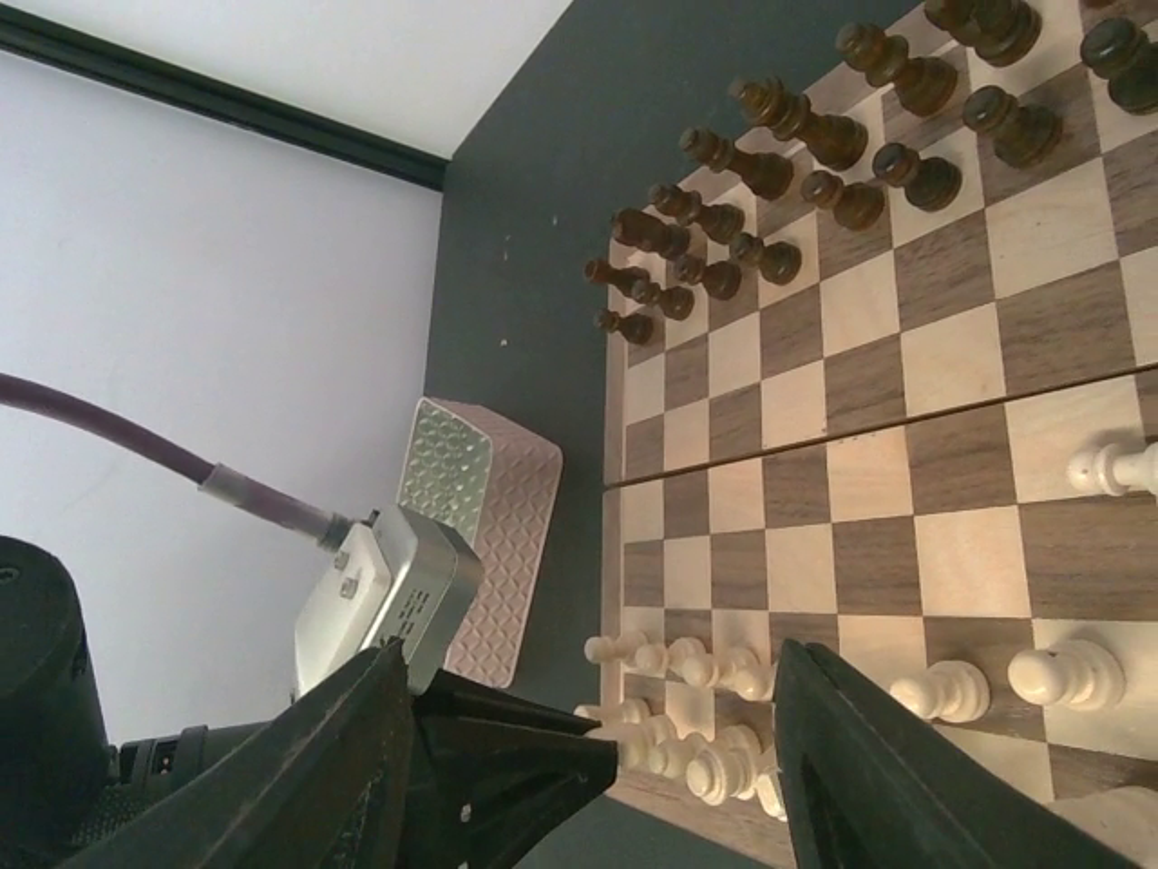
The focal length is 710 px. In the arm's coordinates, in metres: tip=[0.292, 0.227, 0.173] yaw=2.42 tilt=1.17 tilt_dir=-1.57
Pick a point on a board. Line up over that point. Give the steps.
Board: at (838, 451)
Going straight down, the gripper lands at: (1045, 674)
Gap right in the picture ≈ -0.065 m
Gap up in the picture ≈ 0.071 m
Picture right, in the arm's axes = (cos(yaw), sin(yaw)) = (cos(2.42), sin(2.42)) = (-0.751, 0.661)
Picture up, in the arm's axes = (-sin(yaw), cos(yaw)) = (-0.661, -0.751)
Move = gap right · picture right + gap up · picture up = -0.065 · (-0.751, 0.661) + 0.071 · (-0.661, -0.751) = (0.002, -0.096) m
Target = tip + move = (0.292, 0.227) + (0.002, -0.096) = (0.294, 0.131) m
Distance to move = √(0.002² + (-0.096)²) = 0.096 m
Already lined up (within 0.02 m)? 0.096 ≥ 0.02, so no
